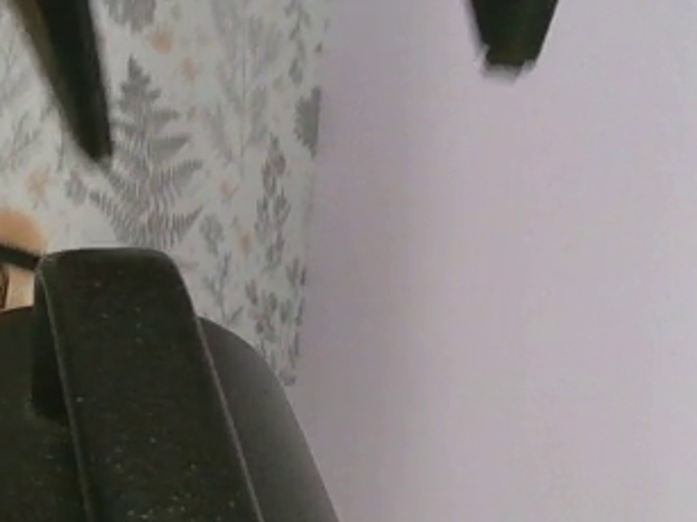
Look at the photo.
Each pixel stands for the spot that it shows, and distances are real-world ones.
distance between the spot at (600, 400) and the spot at (330, 169): 0.287 m
depth reading for the spot at (564, 209): 0.640 m
viewer distance to the spot at (600, 400): 0.591 m
true distance the spot at (230, 150) to the spot at (670, 17): 0.296 m
the spot at (330, 169) distance to camera: 0.772 m
depth at the spot at (230, 150): 0.700 m
the spot at (670, 17) observed depth: 0.630 m
